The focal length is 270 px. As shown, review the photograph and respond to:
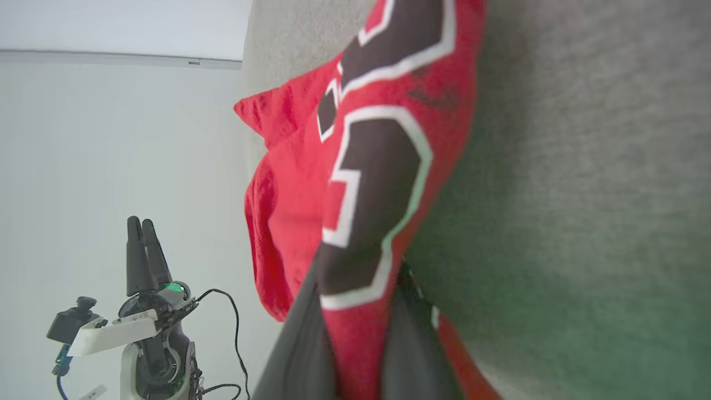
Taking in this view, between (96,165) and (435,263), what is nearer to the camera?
(435,263)

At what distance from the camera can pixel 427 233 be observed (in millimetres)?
113

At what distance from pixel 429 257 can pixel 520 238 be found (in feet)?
0.130

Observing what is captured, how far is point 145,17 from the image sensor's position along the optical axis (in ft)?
2.248

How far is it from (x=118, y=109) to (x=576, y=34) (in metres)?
1.086

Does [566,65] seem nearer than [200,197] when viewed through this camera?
Yes

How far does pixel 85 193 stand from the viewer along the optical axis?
70.8 centimetres

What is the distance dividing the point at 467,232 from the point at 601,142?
4.8cm

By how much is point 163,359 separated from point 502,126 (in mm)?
372

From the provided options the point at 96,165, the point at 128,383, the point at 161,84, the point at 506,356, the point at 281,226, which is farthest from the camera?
the point at 161,84

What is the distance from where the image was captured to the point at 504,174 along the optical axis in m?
0.083

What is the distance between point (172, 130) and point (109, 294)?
0.512 meters

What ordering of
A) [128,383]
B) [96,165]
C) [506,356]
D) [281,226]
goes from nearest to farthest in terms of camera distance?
[506,356], [281,226], [128,383], [96,165]

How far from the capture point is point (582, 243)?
0.227 ft

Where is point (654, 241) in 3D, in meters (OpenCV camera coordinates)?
(0.067, 0.010, 0.057)

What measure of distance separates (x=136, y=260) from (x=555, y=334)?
14.15 inches

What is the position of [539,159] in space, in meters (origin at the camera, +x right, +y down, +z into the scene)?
(0.051, -0.010, 0.074)

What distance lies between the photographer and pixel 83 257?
0.701m

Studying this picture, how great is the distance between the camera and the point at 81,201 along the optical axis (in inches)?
27.70

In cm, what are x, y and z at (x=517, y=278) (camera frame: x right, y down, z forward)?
(5.3, 2.7, 8.7)

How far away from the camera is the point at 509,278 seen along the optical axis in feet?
0.294

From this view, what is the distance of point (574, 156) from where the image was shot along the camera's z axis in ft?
0.220
